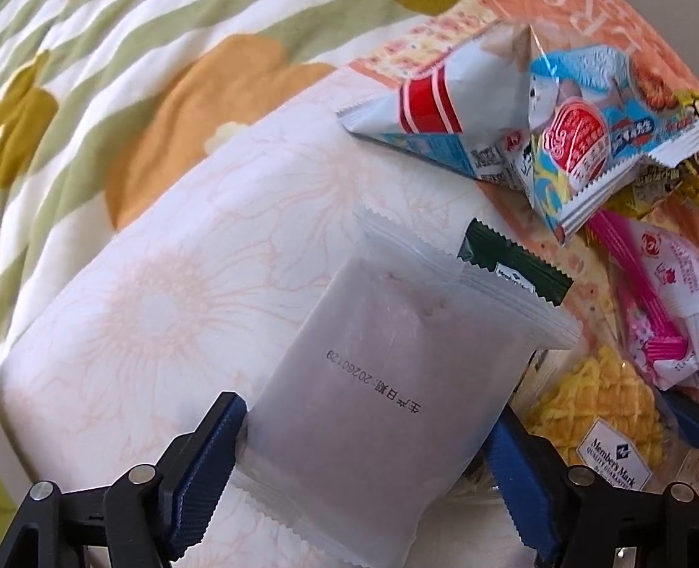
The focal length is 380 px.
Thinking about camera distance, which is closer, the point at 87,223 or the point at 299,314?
the point at 299,314

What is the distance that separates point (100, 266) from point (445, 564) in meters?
0.233

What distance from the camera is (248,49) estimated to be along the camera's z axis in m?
0.409

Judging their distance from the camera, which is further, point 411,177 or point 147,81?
point 147,81

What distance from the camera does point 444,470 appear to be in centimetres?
11.5

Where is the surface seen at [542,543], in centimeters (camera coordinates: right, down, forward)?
(4.2, 5.7, 6.1)

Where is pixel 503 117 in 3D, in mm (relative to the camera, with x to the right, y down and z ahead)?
(58, -64, 127)

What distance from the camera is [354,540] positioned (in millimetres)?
117

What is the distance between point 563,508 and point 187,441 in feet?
0.314

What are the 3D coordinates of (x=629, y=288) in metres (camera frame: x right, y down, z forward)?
(0.142, 0.000, 0.156)

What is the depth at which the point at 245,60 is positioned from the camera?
40.7cm

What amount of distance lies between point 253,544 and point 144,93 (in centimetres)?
49.2

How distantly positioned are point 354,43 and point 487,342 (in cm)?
45.1

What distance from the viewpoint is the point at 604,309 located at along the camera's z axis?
6.54 inches

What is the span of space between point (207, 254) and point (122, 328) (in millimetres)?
55

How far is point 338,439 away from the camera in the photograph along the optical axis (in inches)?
4.65

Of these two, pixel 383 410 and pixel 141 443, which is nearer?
pixel 383 410

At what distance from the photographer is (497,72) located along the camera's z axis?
0.114 meters

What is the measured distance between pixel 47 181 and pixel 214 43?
28.3 cm

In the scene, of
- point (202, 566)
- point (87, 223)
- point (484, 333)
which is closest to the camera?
point (484, 333)

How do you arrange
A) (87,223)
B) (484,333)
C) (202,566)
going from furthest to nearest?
(87,223) → (202,566) → (484,333)

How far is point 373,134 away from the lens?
0.165 m

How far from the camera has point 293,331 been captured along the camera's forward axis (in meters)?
0.159
